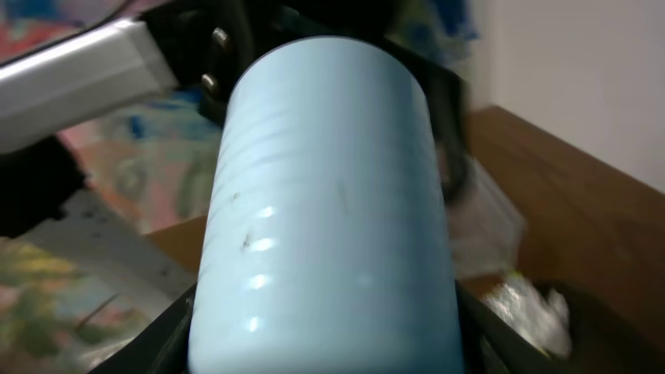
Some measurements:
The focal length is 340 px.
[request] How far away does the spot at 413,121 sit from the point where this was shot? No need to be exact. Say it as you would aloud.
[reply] nine centimetres
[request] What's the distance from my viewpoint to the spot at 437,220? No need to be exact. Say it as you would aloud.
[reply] eight centimetres
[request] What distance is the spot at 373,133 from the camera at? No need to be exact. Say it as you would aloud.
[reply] eight centimetres
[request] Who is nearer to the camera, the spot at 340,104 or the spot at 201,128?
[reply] the spot at 340,104
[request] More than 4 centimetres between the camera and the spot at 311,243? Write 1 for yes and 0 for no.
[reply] 1
